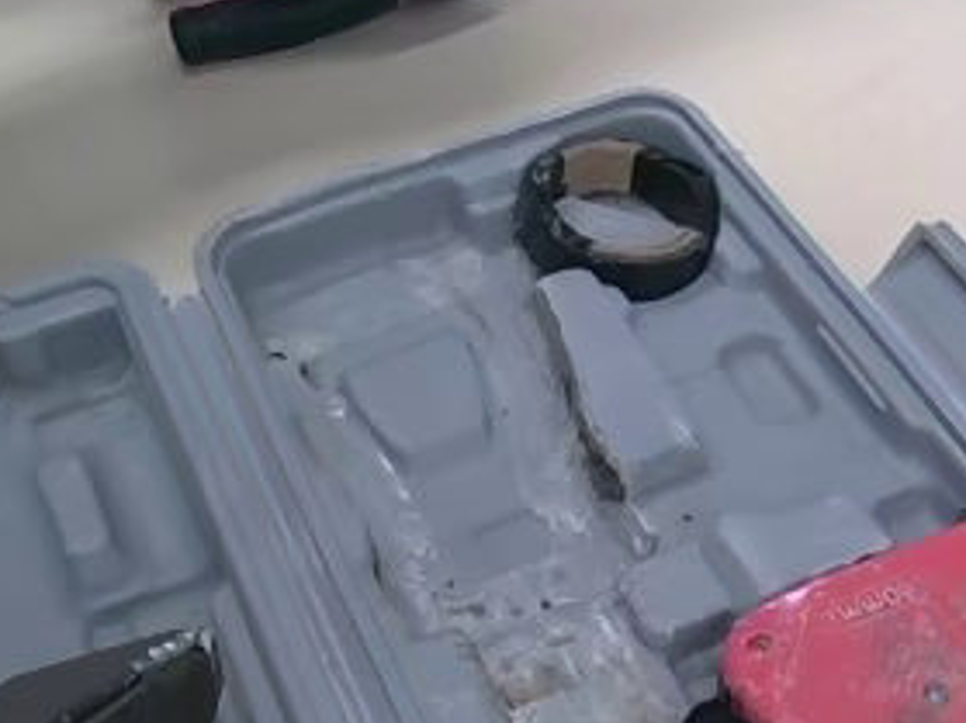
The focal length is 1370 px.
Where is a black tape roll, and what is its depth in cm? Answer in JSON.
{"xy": [663, 181], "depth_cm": 31.3}
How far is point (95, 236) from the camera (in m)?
0.324
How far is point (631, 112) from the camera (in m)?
0.316
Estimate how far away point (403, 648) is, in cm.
24.6
